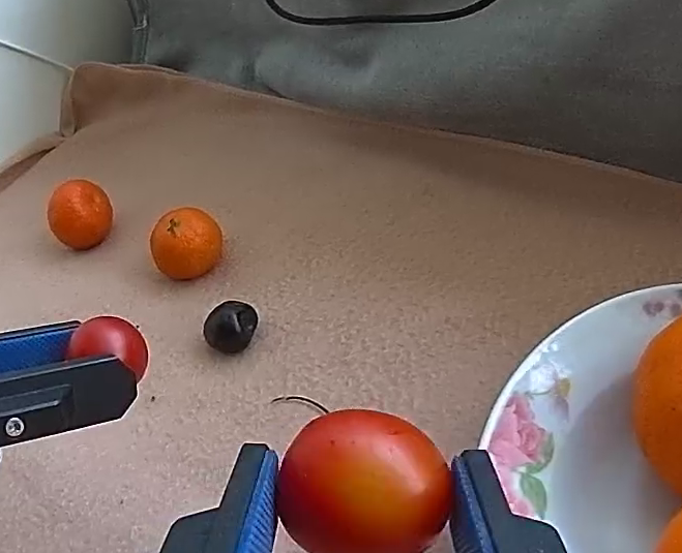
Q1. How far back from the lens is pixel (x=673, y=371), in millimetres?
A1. 174 mm

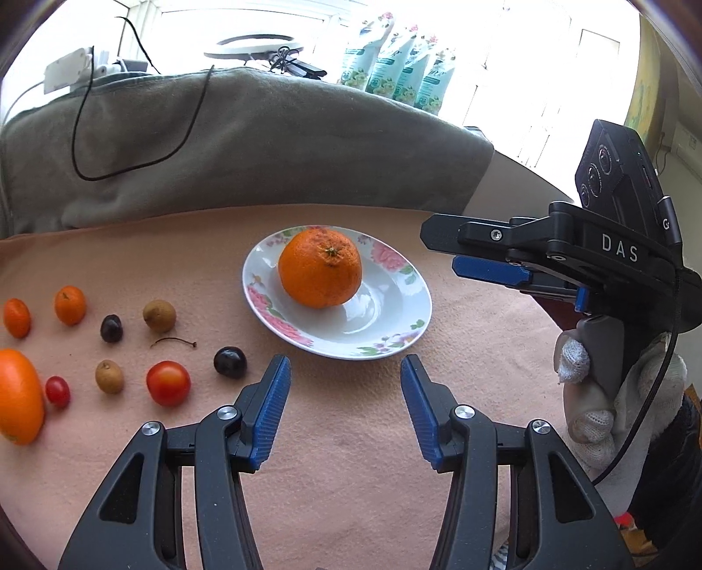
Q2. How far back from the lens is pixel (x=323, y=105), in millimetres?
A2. 266 mm

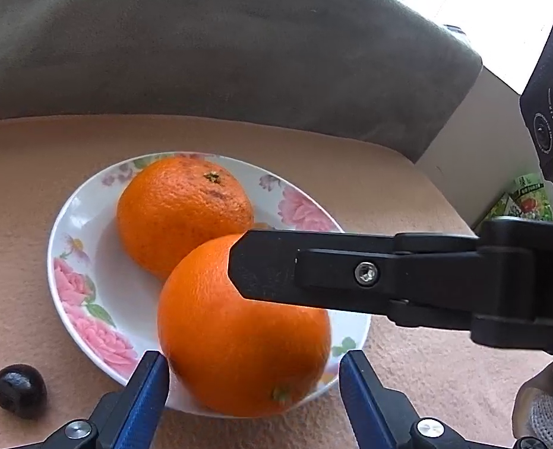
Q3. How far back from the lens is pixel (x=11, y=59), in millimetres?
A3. 184 mm

